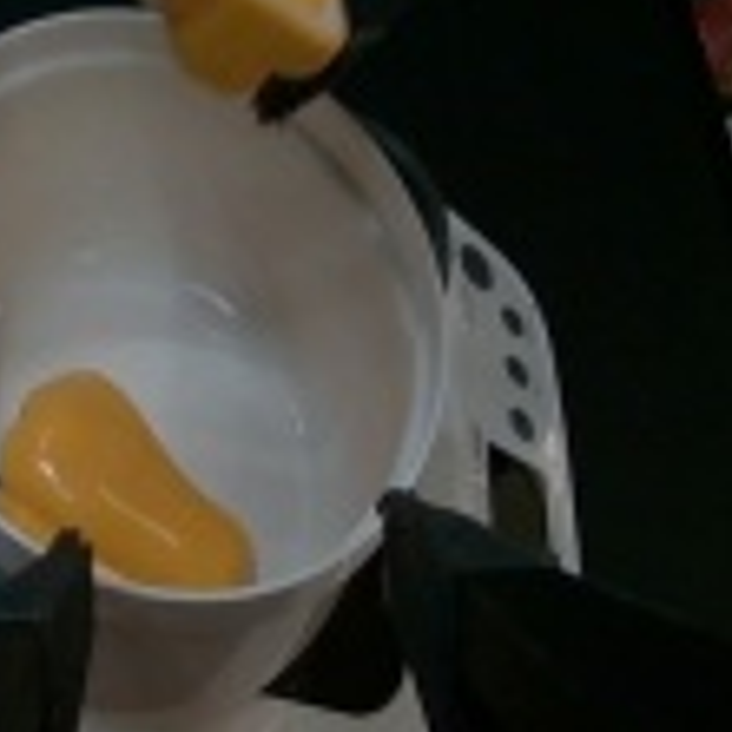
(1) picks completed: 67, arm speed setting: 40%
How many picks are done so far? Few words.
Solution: 67 picks
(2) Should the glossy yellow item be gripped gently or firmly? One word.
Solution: Gently
(3) Tell me how far it is between the open white pot seen at (366,214) and point (89,62). Give it in mm. Roughly is fine.
Solution: About 70 millimeters.
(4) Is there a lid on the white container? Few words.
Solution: No, it's uncovered
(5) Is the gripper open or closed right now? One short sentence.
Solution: The gripper is open, with its two jaws spread apart.
(6) Which one is more in the foreground, point (260,722) or point (708,392)?
Solution: Pretty sure it's point (260,722).
